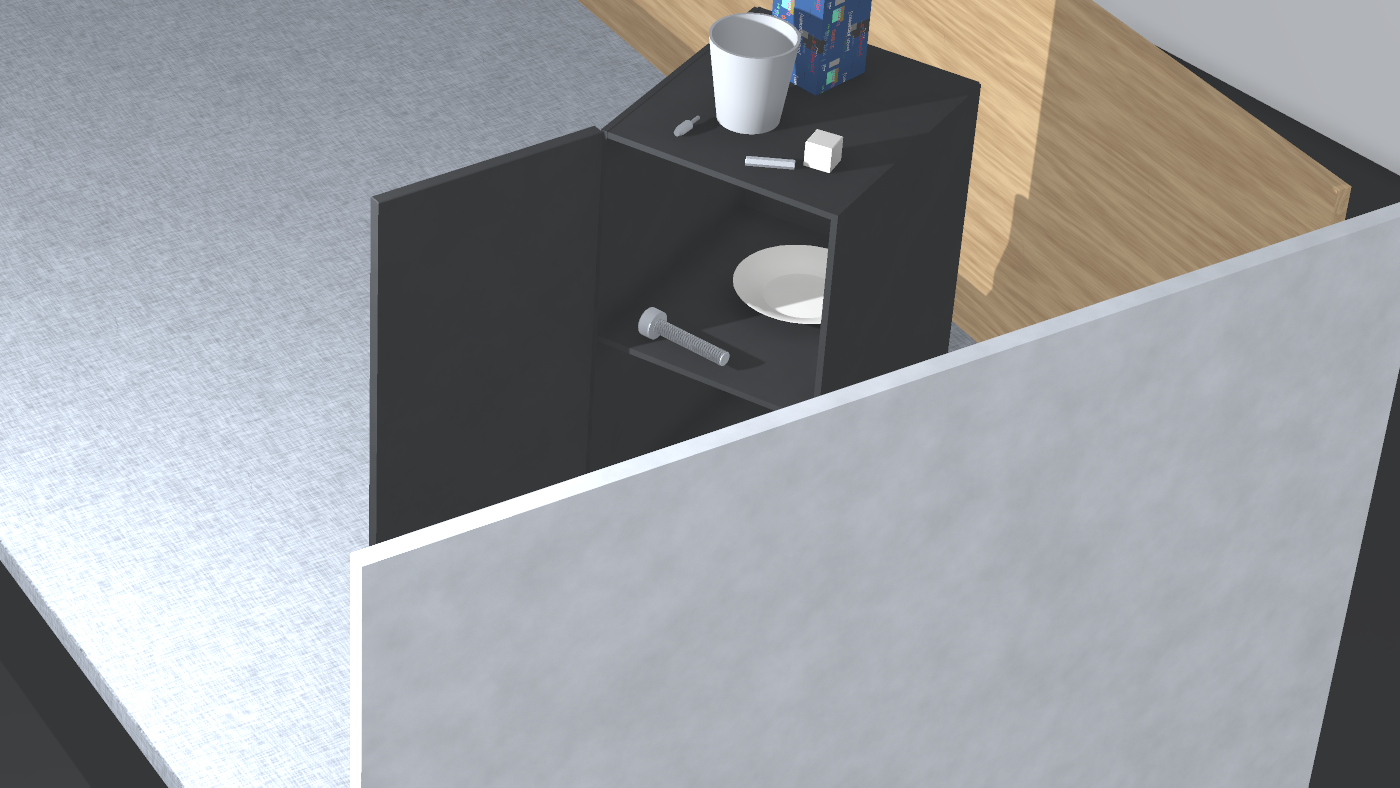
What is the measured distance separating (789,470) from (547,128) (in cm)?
145.0

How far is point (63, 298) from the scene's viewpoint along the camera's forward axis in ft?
13.081

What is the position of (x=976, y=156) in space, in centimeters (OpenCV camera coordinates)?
(33.3, -28.6, 416.8)

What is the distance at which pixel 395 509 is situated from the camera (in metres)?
3.510

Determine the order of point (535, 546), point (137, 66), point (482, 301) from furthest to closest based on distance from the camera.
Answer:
point (137, 66) → point (482, 301) → point (535, 546)

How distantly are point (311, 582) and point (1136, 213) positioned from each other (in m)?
1.037

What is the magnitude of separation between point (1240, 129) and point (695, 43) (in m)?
1.127

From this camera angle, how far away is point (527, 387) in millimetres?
3533

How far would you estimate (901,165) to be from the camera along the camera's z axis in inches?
134.20

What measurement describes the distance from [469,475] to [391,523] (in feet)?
0.316

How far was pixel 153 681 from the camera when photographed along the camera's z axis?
3.455 metres

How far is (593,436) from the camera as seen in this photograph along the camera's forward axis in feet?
11.910

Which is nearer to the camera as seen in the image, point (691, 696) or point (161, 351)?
point (691, 696)

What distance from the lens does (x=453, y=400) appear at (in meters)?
3.478

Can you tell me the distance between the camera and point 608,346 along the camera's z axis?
358.5 centimetres

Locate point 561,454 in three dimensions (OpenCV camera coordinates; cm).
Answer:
(-14.5, 6.3, 361.7)

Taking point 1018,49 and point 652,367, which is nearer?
point 652,367

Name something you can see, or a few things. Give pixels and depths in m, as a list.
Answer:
- bolt (660,326): 3.535 m
- block (823,151): 3.359 m
